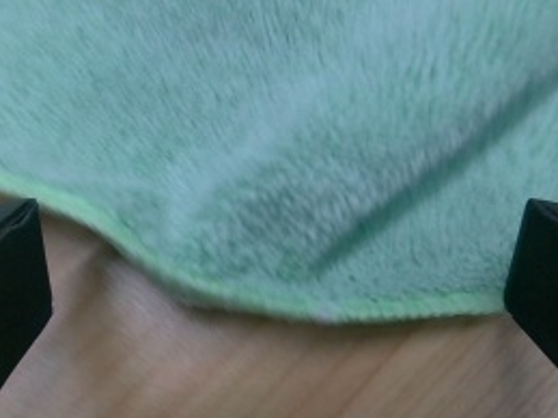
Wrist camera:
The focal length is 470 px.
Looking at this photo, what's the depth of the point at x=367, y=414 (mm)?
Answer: 98 mm
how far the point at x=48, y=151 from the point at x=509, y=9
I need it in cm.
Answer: 11.2 cm
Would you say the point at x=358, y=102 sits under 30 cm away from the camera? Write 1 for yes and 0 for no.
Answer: 1
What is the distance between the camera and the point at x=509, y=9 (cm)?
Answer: 11.6 cm
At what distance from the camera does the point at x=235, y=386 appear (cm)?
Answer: 9.9 cm
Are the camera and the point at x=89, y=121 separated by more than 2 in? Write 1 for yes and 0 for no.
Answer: 1
